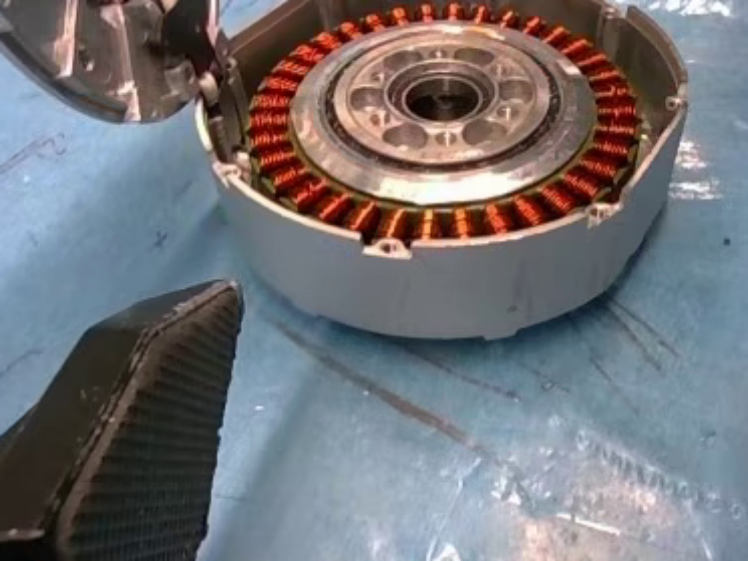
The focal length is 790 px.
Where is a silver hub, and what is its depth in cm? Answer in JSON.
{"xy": [435, 113], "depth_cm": 16.6}
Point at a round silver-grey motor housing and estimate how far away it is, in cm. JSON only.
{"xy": [489, 286], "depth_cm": 12.8}
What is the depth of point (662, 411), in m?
0.134
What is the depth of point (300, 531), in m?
0.121
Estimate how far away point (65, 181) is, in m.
0.182
